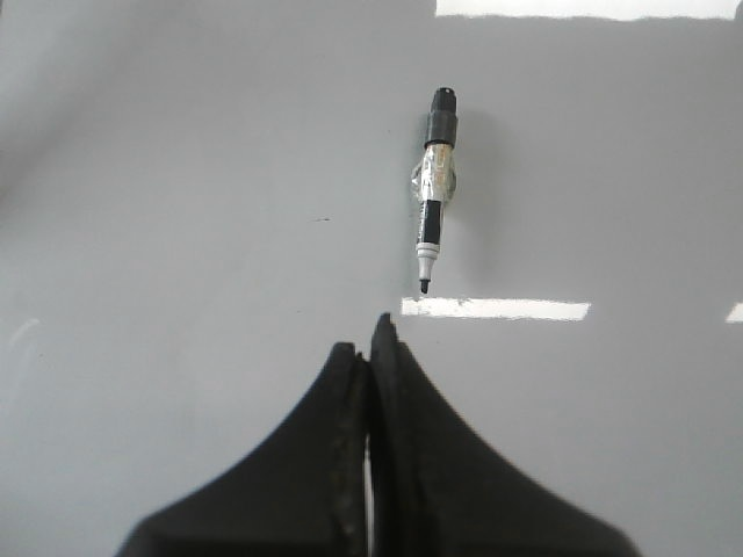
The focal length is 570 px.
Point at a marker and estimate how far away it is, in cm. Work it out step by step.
Position in the image: (432, 187)
Edges: (431, 276), (435, 91)
Size in pixels = sqrt((435 - 431)**2 + (276 - 91)**2) = 185 px
True size ~ 12.6 cm
Depth = focal length * true size / size in pixels = 570 * 12.6 / 185 = 38.8 cm
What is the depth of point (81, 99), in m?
0.396
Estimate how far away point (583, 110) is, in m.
0.396
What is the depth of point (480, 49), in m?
0.404
